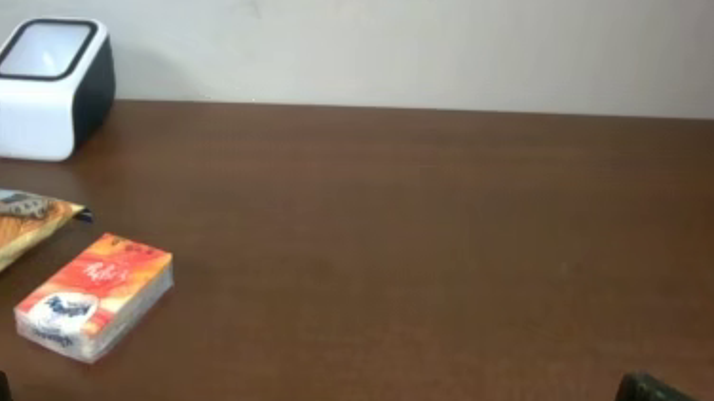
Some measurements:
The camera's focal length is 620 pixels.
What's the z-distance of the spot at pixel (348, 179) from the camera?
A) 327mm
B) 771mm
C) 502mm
C) 502mm
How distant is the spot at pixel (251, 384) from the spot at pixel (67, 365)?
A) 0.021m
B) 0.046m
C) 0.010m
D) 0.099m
D) 0.099m
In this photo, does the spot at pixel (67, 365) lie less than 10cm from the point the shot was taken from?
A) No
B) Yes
A) No
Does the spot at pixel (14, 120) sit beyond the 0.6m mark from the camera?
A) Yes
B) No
B) No
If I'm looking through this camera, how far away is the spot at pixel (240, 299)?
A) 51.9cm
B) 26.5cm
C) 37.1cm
C) 37.1cm
